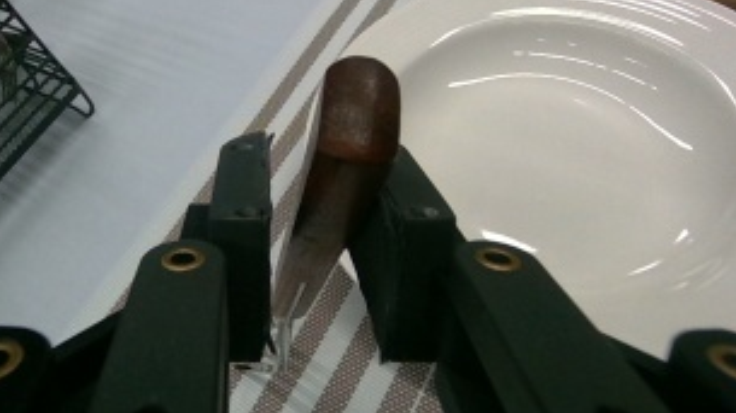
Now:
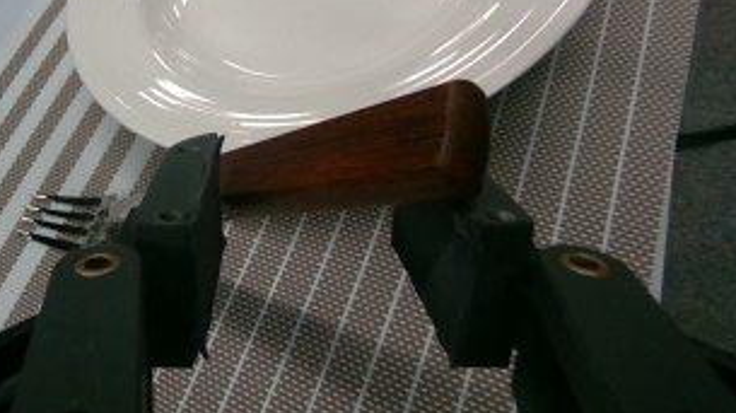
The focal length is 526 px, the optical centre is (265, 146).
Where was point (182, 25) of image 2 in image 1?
hidden
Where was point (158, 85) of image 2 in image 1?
hidden
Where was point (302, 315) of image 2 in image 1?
out of view
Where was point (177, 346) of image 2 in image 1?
on the gripper
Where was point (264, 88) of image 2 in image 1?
hidden
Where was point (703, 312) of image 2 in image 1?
out of view
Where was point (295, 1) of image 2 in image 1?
[519, 191]
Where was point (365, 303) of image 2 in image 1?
out of view
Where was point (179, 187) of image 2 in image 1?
on the gripper
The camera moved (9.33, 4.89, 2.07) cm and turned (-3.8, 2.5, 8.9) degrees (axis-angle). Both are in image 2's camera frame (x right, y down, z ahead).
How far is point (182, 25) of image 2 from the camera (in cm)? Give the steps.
Match in image 1: hidden, so can't triangulate
Estimated depth: about 23.1 cm
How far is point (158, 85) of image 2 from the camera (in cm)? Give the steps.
Match in image 1: hidden, so can't triangulate
Estimated depth: about 19.8 cm
